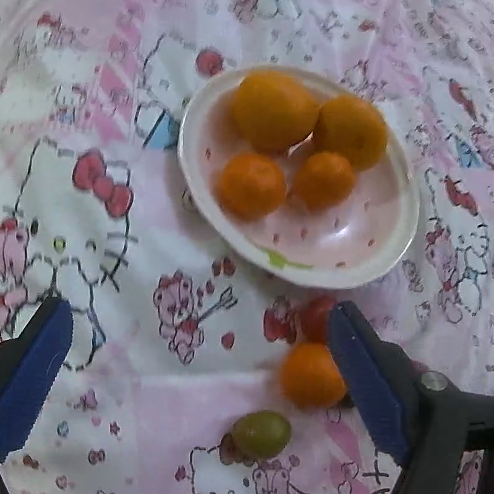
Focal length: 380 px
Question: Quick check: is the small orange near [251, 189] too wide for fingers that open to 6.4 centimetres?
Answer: nope

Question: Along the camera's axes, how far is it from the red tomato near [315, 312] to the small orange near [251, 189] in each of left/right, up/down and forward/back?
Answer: 4 centimetres to the left, 8 centimetres up, 2 centimetres forward

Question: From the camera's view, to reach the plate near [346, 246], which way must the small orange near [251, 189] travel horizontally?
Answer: right

